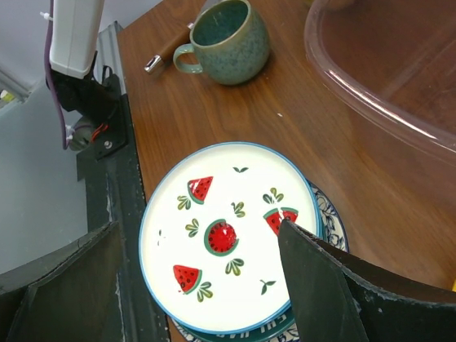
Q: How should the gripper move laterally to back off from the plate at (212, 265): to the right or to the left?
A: left
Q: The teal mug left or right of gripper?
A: right
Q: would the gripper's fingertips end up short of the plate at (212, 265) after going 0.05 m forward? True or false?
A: True
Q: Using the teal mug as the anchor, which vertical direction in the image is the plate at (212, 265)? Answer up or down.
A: down
